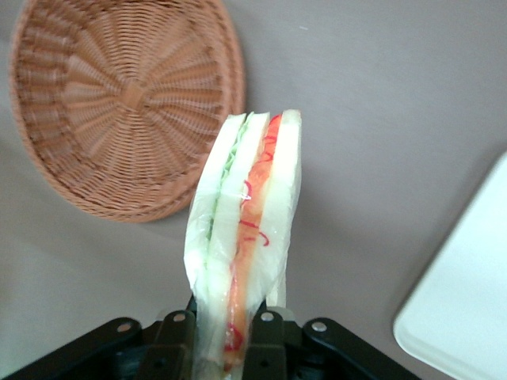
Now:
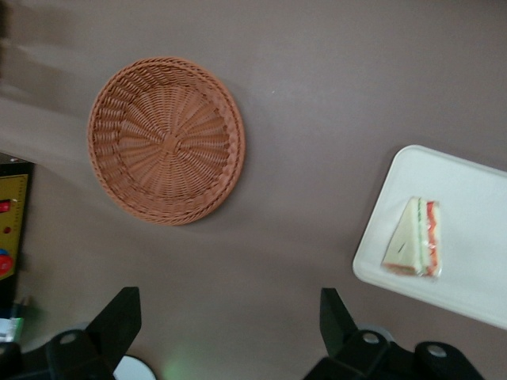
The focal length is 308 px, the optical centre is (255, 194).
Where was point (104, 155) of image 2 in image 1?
[35, 103]
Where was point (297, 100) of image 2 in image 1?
[341, 45]
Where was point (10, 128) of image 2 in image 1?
out of view
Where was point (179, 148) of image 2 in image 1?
[146, 105]
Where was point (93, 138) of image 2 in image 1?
[16, 73]
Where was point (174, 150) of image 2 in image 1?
[138, 108]
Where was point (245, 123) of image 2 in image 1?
[252, 77]
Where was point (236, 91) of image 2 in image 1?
[243, 21]
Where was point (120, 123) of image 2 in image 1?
[67, 59]
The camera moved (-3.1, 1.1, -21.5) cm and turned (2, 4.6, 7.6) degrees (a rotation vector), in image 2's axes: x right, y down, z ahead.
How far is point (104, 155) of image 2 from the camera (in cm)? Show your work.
Same point in image 1: (35, 103)
Lens distortion: small
Without the rotation = (35, 103) rotated by (-2, -4.6, -7.6) degrees = (-13, 142)
Disparity in x = -13 - 104 = -117 px
Pixels from centre = -13 - 255 = -268 px
Depth = (focal length × move right - pixels from centre × move ahead) / disparity = (308 × (-3.1) - (-268) × (-21.5)) / (-117) = (-954.8 - 5762) / (-117) = -6716.8 / (-117) = 57.4 cm
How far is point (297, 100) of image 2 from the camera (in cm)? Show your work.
Same point in image 1: (341, 45)
Lens distortion: small
Without the rotation = (341, 45) rotated by (-2, -4.6, -7.6) degrees = (295, 52)
Disparity in y = 52 - 100 = -48 px
Pixels from centre = 52 - 194 = -142 px
Depth = (focal length × move down - pixels from centre × move ahead) / disparity = (308 × 1.1 - (-142) × (-21.5)) / (-48) = (338.8 - 3053) / (-48) = -2714.2 / (-48) = 56.5 cm
